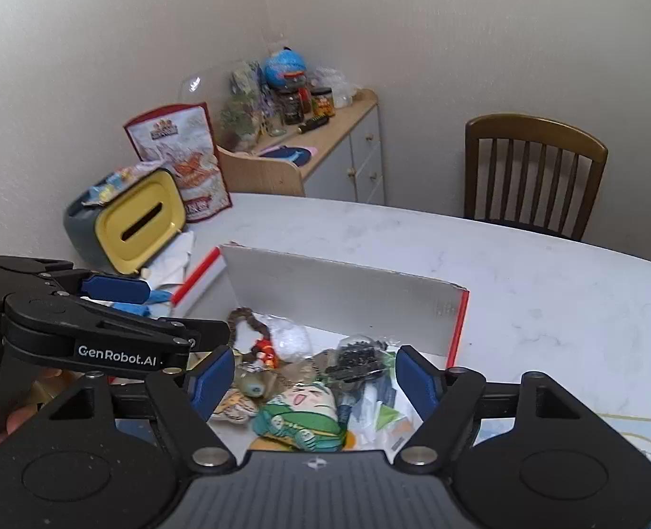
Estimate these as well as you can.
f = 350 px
[request] Report the depth value at the spot at (91,472). I need it in cm. Reply in plain English.
[reply] The spot at (91,472) sits 4.3 cm from the camera.
[request] As seen in the photo, which lies farther from the camera: the spot at (432,19) or the spot at (385,176)? Reply in plain English.
[reply] Comparing the spot at (385,176) and the spot at (432,19), the more distant object is the spot at (385,176).
[request] Please determine how far apart the spot at (24,181) and the spot at (444,266) are. I need it in cm. Reply in plain English.
[reply] distance from the spot at (24,181) to the spot at (444,266) is roughly 71.3 cm
